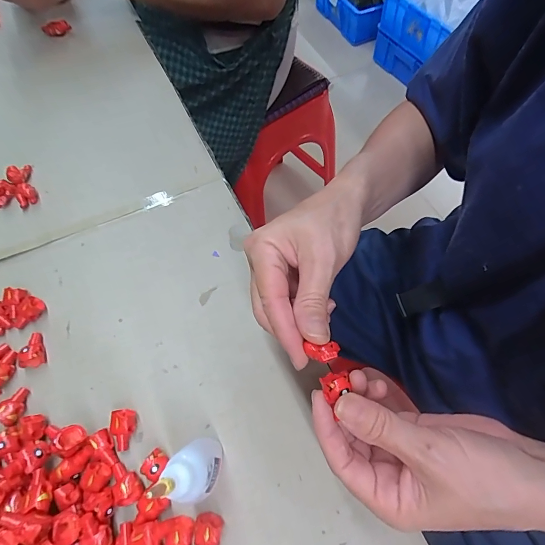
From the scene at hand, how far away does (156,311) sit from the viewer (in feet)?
0.96

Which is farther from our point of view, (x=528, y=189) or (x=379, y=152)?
(x=379, y=152)

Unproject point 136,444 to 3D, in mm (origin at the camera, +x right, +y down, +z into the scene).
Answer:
(-95, 120, 247)

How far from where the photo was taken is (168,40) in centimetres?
52.7

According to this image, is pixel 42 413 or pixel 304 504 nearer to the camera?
pixel 304 504

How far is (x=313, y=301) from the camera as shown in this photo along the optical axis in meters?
0.21

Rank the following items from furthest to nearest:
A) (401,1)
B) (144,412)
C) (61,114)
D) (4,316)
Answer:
(401,1), (61,114), (4,316), (144,412)

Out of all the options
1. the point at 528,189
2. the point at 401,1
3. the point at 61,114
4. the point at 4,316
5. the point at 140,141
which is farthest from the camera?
the point at 401,1

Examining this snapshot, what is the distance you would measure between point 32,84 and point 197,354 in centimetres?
48.5

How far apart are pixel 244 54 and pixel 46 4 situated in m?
0.26

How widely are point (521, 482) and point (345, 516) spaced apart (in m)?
0.10

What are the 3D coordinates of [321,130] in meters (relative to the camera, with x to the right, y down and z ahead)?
(0.114, -0.330, 0.824)

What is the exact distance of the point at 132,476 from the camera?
0.23m

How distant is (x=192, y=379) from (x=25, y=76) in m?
0.50

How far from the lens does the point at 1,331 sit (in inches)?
11.18

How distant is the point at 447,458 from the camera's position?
17.6 centimetres

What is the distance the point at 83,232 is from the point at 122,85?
30.8cm

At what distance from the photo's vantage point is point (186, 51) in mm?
531

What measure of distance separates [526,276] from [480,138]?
0.11 m

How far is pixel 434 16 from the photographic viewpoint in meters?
1.26

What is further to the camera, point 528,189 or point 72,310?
point 72,310

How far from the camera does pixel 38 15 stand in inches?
18.25

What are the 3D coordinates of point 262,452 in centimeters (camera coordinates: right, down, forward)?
(-0.7, 12.3, 24.3)
